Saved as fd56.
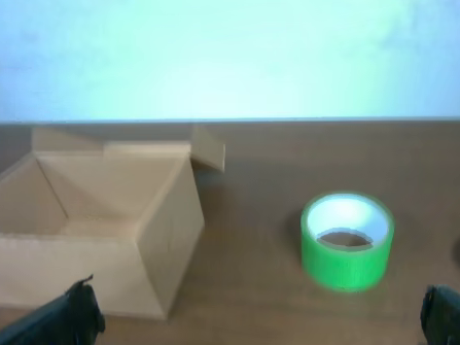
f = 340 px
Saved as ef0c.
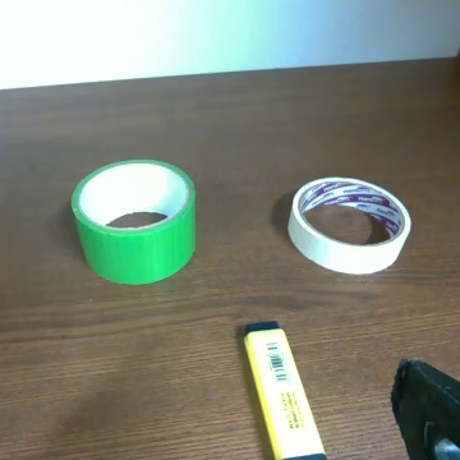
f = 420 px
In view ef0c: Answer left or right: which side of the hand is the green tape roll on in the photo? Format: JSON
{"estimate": "left"}
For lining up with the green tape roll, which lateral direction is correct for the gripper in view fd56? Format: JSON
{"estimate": "right"}
